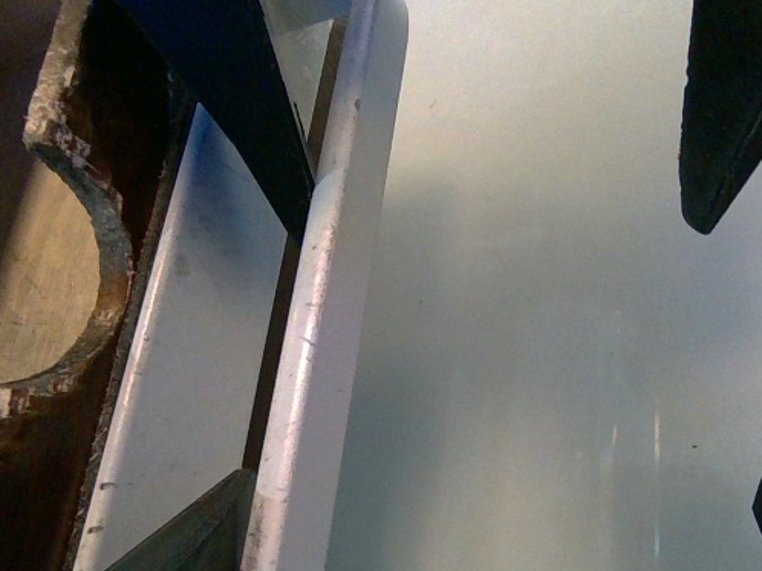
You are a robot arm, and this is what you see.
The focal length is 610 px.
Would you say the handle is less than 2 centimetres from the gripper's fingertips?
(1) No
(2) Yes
1
